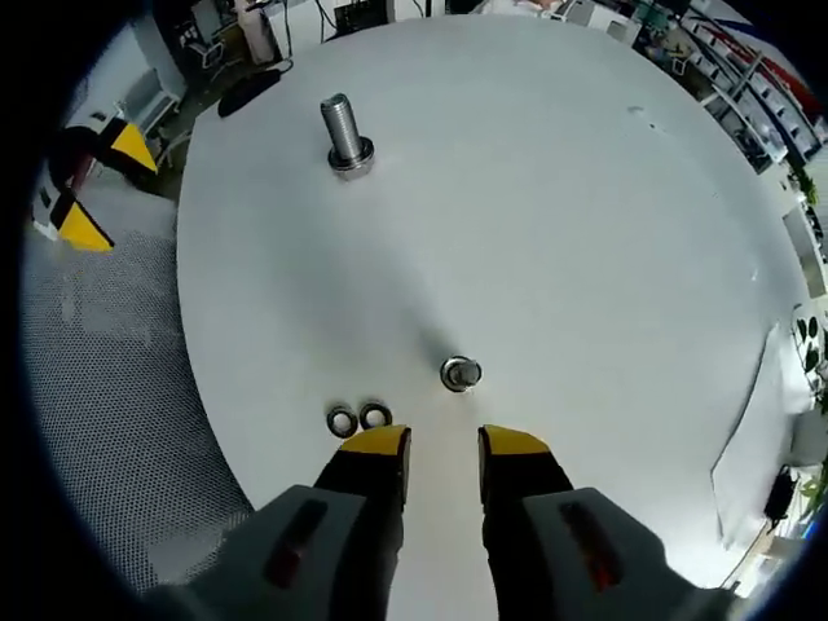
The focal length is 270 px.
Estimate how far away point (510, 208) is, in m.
0.179
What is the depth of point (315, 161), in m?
0.195
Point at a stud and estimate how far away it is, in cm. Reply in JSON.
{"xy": [459, 374], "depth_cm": 14.4}
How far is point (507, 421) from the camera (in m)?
0.143
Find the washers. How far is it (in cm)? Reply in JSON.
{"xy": [360, 418], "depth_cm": 14.3}
